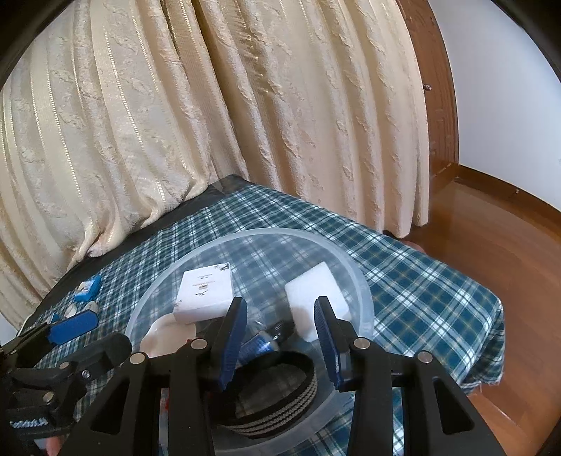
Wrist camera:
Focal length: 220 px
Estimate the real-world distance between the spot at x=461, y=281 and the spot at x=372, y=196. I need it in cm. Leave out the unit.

88.6

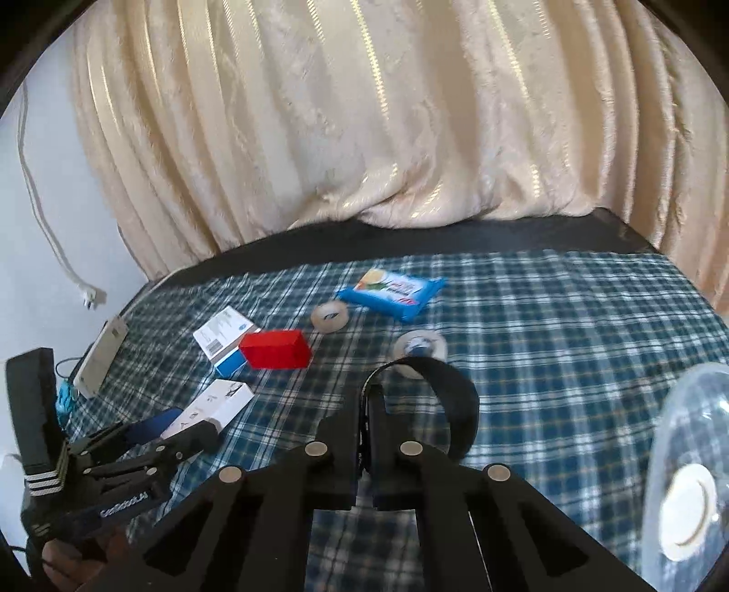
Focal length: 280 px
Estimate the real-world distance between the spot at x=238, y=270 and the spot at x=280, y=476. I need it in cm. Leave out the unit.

47.5

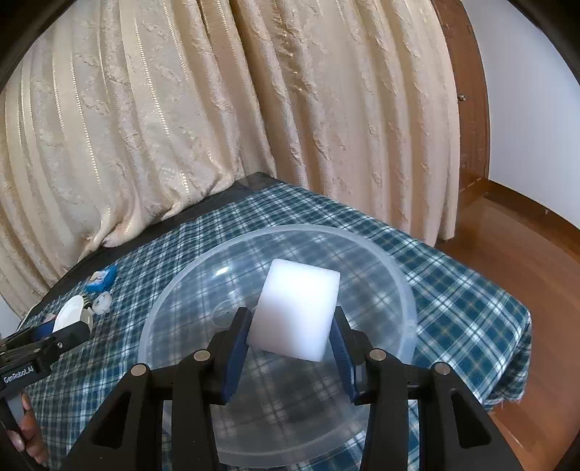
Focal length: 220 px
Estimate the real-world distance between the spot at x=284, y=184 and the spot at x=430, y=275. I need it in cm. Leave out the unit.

37.5

